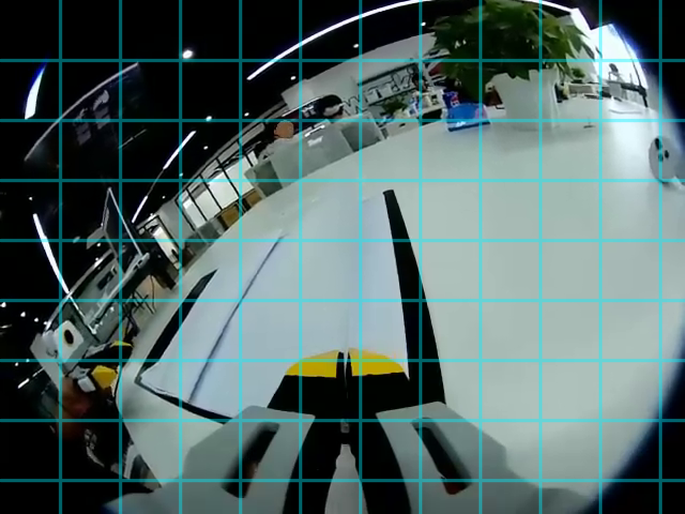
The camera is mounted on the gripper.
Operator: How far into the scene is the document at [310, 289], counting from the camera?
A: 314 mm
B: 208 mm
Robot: B
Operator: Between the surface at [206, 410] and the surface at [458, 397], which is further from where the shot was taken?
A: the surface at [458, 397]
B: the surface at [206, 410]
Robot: B
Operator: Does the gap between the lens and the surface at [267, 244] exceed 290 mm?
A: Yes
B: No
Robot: A
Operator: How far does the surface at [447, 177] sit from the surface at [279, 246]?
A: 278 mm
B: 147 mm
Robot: A
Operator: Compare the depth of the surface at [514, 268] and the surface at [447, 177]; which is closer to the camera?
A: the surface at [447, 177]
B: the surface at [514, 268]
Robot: B
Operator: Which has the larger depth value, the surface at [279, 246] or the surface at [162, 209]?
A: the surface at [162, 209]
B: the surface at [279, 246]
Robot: A
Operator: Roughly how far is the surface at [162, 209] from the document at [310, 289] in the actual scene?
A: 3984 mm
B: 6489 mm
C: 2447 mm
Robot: B
